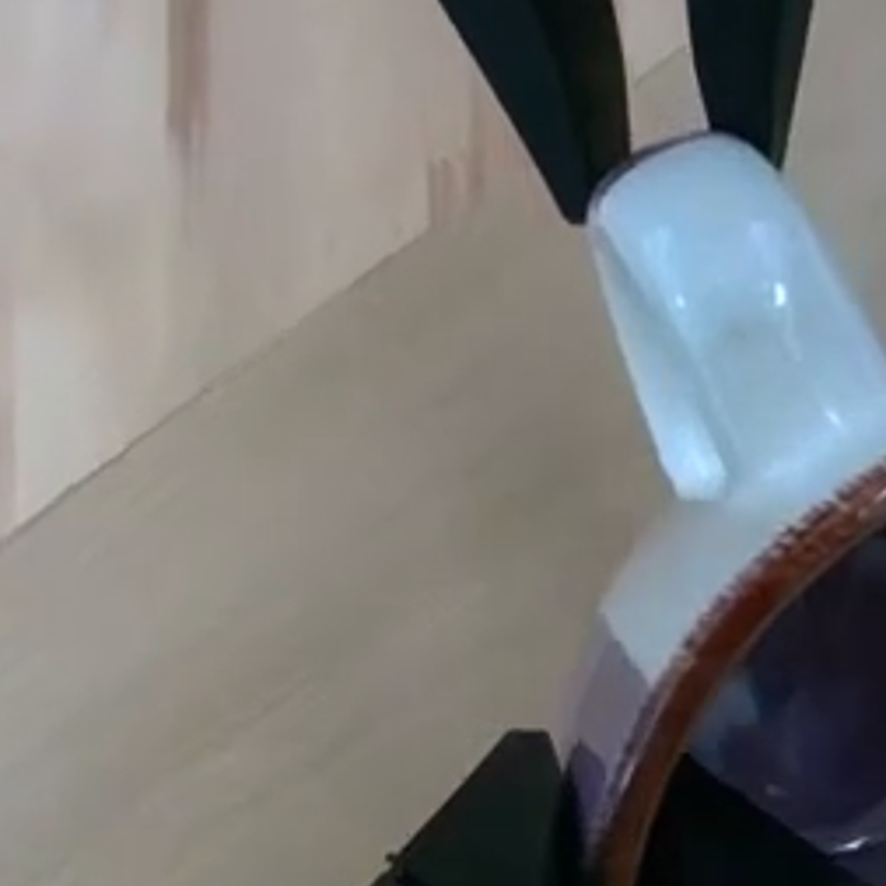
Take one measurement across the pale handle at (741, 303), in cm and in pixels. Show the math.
Real size ≈ 2.1 cm
Endpoints: (629, 360), (830, 260)
Size in pixels = √((830 - 629)² + (360 - 260)²) = 225 px
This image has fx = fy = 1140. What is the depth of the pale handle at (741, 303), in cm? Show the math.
Distance = focal length × real size / size in pixels = 1140 × 2.1 / 225 = 10.6 cm
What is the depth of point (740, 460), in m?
0.107
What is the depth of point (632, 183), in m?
0.112
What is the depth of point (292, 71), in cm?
32.1
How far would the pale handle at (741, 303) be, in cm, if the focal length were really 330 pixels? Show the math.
Distance = focal length × real size / size in pixels = 330 × 2.1 / 225 = 3.1 cm
